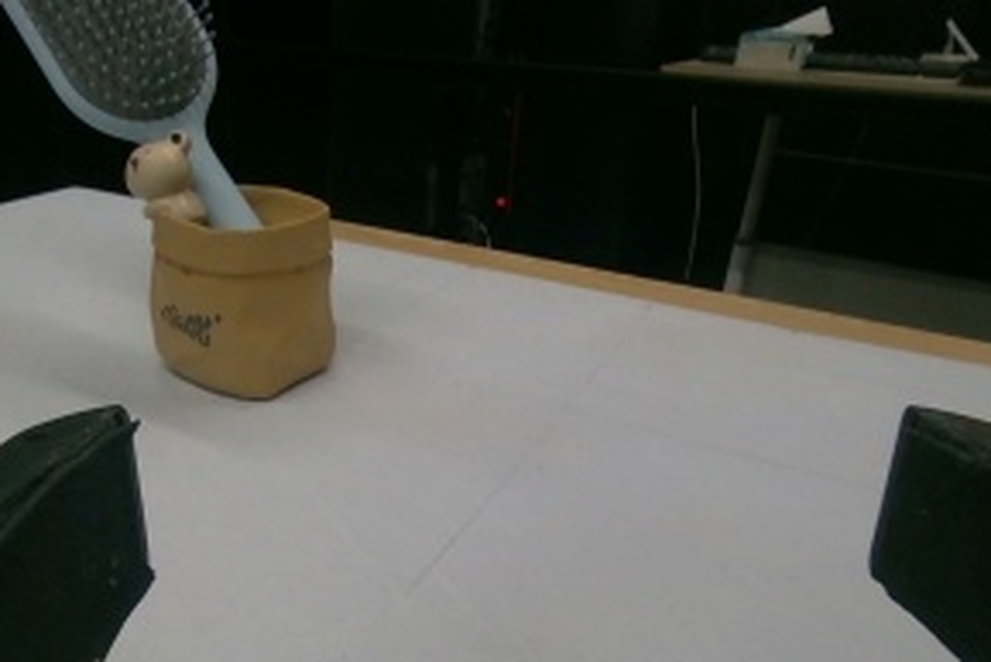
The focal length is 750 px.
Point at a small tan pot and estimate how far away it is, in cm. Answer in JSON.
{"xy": [241, 282], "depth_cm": 30.2}
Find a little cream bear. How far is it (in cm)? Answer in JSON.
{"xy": [159, 169], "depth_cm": 30.5}
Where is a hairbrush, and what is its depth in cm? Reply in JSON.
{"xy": [121, 49], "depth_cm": 31.2}
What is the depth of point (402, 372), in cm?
35.9
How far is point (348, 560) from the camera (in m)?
0.241
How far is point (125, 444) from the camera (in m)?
0.082
